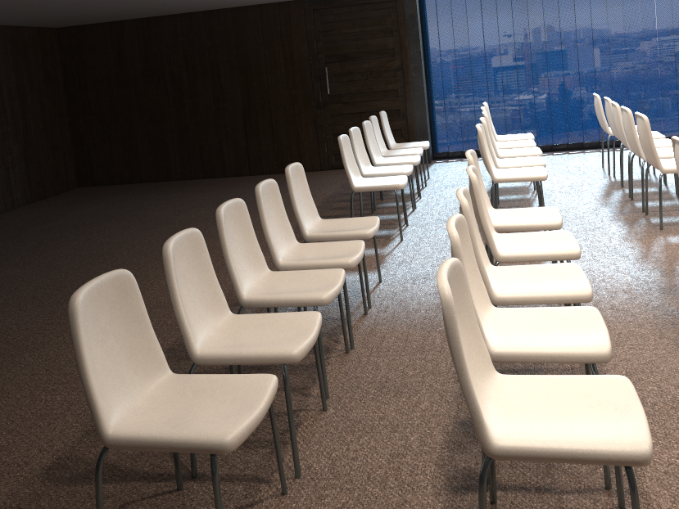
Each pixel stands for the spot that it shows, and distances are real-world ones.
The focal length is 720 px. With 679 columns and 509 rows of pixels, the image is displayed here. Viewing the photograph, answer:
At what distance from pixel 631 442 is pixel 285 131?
28.5 ft

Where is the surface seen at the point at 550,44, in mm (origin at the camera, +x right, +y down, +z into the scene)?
(2868, -2816, 9344)

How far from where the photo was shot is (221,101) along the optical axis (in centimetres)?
1030

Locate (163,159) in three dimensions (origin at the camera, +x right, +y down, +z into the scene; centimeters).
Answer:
(-264, -141, 1075)

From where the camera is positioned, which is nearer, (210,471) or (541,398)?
(541,398)

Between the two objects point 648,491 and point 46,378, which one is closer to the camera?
point 648,491

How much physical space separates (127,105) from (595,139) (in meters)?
6.78

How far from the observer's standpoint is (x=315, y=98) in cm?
1001

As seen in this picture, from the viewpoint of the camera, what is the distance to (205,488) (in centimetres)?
289

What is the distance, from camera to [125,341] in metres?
2.58

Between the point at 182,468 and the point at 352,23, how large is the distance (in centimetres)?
775

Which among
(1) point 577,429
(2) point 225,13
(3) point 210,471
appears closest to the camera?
(1) point 577,429

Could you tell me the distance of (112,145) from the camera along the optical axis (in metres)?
10.9

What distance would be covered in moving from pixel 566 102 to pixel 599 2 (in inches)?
55.4

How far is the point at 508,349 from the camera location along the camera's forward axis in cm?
260

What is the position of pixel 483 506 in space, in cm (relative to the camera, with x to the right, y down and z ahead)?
(39, 66, 206)

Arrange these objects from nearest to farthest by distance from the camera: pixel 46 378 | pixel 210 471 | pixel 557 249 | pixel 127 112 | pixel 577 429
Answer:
pixel 577 429 → pixel 210 471 → pixel 557 249 → pixel 46 378 → pixel 127 112

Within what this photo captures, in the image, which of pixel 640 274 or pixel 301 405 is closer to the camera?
pixel 301 405

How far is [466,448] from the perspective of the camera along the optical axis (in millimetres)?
2941

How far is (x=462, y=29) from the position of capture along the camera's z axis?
9.54 meters

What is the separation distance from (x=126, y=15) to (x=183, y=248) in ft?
25.5

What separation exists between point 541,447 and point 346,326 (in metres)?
2.36

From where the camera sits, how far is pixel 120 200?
31.3 feet
